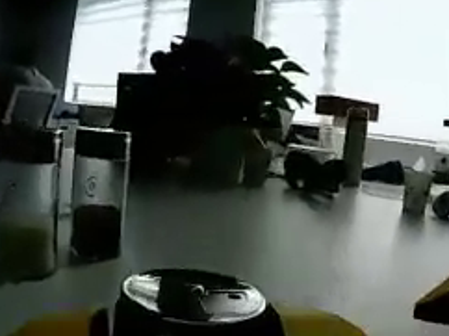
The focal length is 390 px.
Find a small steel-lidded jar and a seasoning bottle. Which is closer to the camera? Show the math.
Small steel-lidded jar: at (190, 325), depth: about 8.9 cm
Seasoning bottle: at (99, 149), depth: about 34.9 cm
Depths: 8.9 < 34.9
Closer: small steel-lidded jar
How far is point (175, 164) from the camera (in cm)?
101.6
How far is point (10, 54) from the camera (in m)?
4.87
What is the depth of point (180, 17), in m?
3.23
